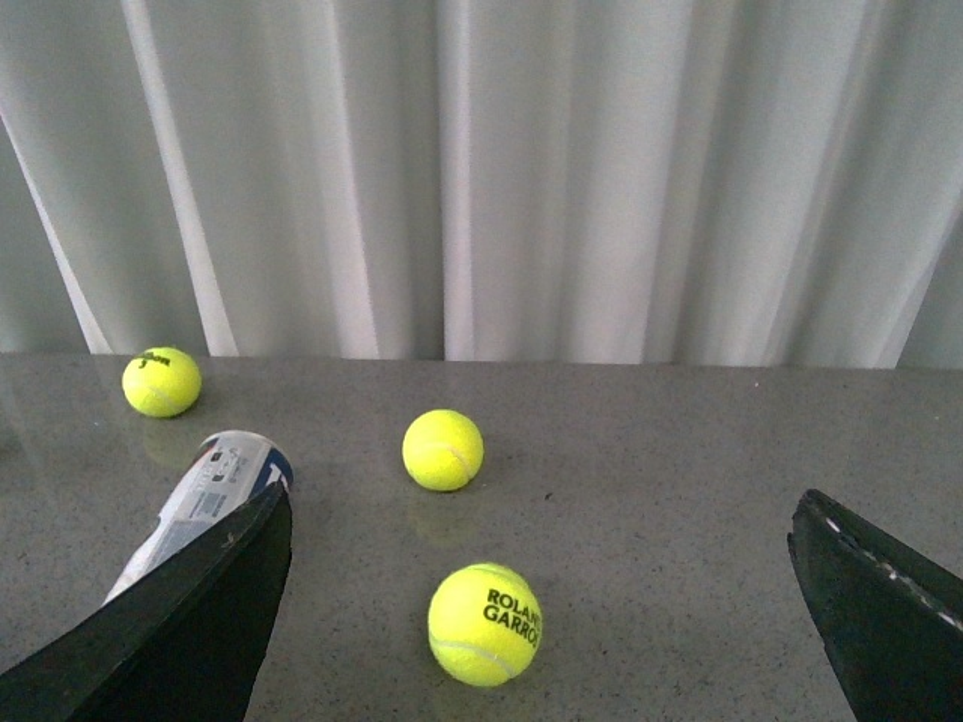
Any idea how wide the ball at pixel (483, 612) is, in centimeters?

about 6.8 cm

